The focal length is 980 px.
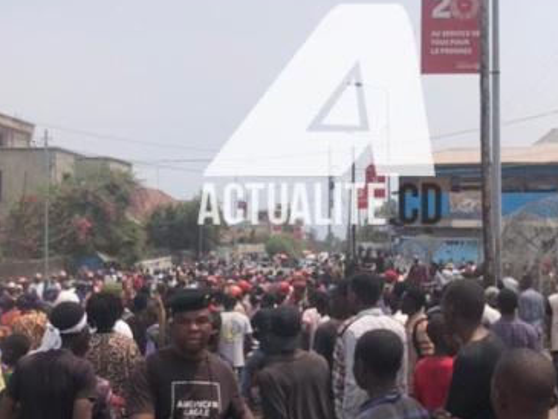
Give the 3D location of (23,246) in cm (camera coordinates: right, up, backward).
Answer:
(-1168, -170, -4491)

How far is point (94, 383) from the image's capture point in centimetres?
499

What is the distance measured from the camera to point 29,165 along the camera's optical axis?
2017 inches

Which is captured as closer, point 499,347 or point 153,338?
point 499,347

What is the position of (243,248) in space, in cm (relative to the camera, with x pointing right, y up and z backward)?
(-266, -293, -7412)

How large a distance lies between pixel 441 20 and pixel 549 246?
819 cm

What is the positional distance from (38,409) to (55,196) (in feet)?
134

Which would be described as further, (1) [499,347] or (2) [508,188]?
(2) [508,188]

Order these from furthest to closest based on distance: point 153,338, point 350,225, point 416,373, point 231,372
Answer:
point 350,225 > point 153,338 > point 416,373 > point 231,372

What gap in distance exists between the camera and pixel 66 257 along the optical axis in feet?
144

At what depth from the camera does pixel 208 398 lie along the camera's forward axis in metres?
4.25

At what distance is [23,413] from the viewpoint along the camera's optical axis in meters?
4.98

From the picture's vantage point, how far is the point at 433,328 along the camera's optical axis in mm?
5336

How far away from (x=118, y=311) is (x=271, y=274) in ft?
81.4

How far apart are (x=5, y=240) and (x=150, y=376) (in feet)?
142

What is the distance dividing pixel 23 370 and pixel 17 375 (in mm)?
40

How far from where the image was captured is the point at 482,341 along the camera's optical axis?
15.7 feet

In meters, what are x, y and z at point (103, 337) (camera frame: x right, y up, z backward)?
(-1.13, -0.82, -6.35)

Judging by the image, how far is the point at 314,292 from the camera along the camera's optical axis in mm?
12503

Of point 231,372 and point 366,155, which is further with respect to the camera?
point 366,155

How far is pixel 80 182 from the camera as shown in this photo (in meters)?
45.3

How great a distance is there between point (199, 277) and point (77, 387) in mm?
19716

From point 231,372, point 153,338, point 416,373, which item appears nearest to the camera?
point 231,372
